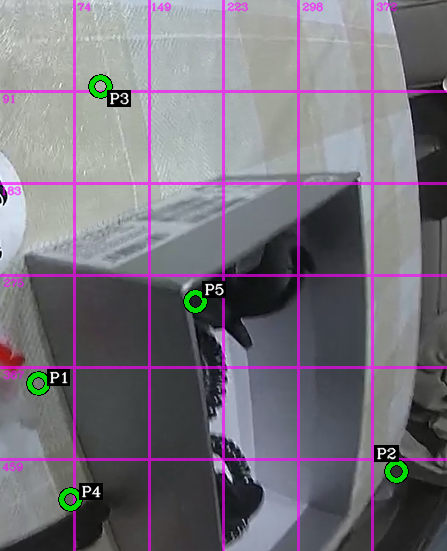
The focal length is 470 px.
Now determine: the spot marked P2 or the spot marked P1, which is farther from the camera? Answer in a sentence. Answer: That's the spot marked P2.
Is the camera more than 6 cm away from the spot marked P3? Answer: yes
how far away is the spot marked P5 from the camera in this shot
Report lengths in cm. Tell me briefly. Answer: Somewhere near 15.9 cm.
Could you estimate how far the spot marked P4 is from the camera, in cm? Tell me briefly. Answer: 15.7 cm or so.
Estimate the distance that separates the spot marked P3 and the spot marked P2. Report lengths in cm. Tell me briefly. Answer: Just about 157.6 cm.
